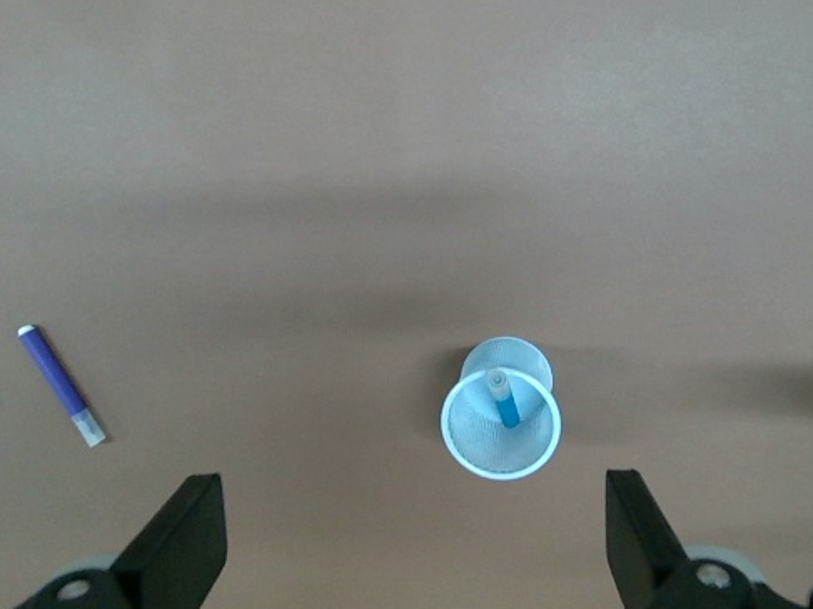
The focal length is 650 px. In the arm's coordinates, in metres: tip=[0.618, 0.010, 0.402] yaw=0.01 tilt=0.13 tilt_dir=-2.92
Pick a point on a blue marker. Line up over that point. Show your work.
Blue marker: pixel (503, 399)
Spot straight below the gripper: (499, 248)
Error right in the picture ≈ 0.004 m
Error up in the picture ≈ -0.132 m
Picture right, in the arm's axes = (cos(yaw), sin(yaw)) = (cos(0.01), sin(0.01)) = (1.000, 0.010)
Picture up, in the arm's axes = (-sin(yaw), cos(yaw)) = (-0.010, 1.000)
Move = error right × picture right + error up × picture up = 0.004 × (1.000, 0.010) + (-0.132) × (-0.010, 1.000) = (0.005, -0.132) m
Target = tip + move = (0.618, 0.010) + (0.005, -0.132) = (0.623, -0.122) m
Length of the move = √(0.005² + (-0.132)²) = 0.132 m
Lined up before the move (within 0.02 m)? 0.132 ≥ 0.02, so no
